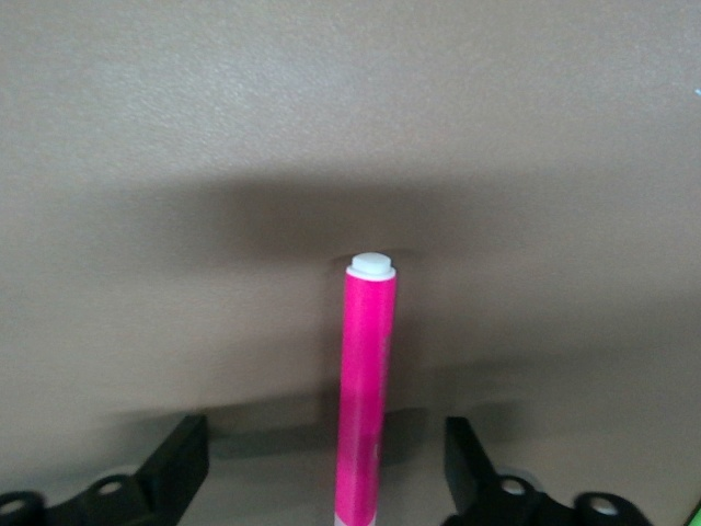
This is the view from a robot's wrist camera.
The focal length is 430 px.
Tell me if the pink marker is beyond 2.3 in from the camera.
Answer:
Yes.
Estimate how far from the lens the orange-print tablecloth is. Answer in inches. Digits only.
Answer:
Not in this picture.
